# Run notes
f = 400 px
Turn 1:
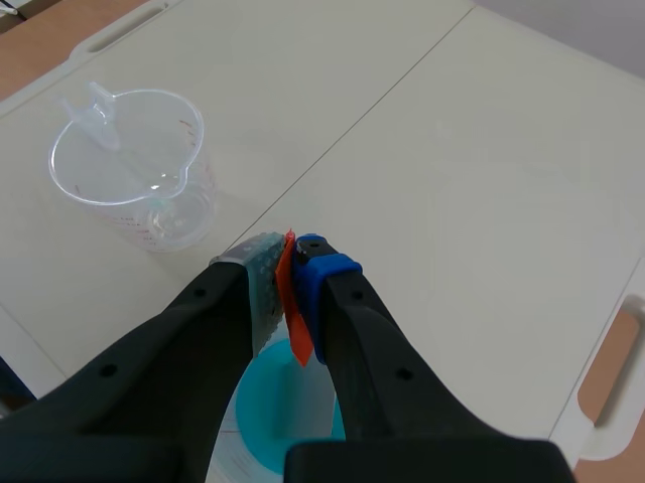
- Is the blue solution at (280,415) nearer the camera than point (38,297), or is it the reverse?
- The blue solution at (280,415)
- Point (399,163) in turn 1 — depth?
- 34.1 cm
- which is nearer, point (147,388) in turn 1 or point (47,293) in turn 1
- Point (147,388) in turn 1
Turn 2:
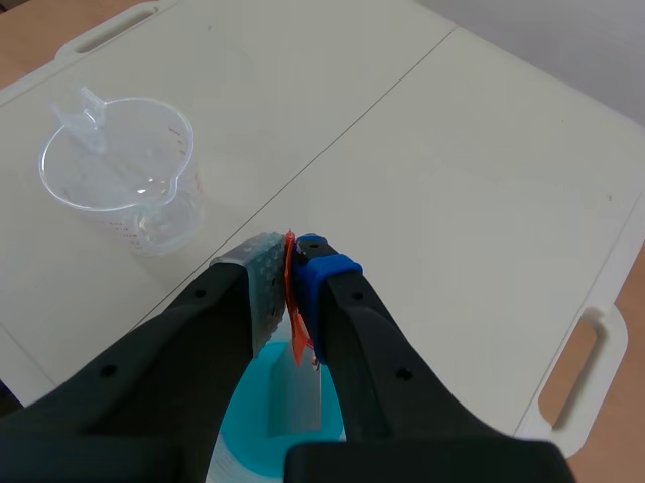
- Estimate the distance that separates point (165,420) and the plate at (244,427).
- 20.3 cm
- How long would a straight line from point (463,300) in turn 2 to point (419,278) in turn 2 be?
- 3.8 cm
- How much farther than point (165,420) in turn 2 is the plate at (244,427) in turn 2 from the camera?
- 18.1 cm
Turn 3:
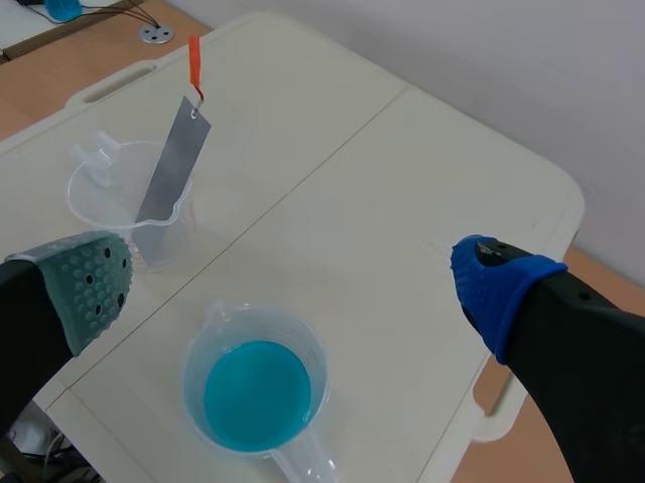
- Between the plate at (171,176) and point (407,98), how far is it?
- 34.2 cm
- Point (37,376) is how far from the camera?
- 8.2 cm
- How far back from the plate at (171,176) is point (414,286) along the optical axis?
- 6.2 cm
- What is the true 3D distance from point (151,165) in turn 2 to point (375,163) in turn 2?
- 19.1 cm
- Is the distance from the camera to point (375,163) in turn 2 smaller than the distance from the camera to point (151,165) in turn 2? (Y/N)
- N
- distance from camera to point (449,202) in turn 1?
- 32.5 cm
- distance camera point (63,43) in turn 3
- 83.0 cm
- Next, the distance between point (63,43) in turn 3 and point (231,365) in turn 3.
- 88.4 cm
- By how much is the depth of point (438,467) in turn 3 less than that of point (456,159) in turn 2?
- 6.5 cm
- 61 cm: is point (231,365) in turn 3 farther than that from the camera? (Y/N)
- N
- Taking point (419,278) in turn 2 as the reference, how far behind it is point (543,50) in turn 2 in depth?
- 22.5 cm
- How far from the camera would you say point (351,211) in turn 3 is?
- 42.4 cm
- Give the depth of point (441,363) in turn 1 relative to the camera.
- 27.1 cm
